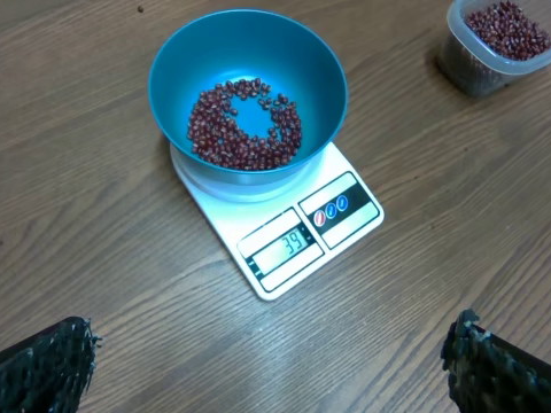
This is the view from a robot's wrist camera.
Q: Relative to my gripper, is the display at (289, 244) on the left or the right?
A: right
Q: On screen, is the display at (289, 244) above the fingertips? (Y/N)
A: Y
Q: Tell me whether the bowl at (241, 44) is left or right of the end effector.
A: left
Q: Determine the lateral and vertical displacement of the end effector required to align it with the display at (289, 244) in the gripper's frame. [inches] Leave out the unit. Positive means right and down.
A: 0.5, 4.5
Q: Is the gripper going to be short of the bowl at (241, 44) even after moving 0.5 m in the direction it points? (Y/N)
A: N
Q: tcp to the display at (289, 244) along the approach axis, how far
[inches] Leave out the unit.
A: 9.0
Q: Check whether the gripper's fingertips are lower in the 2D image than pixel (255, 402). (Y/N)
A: N
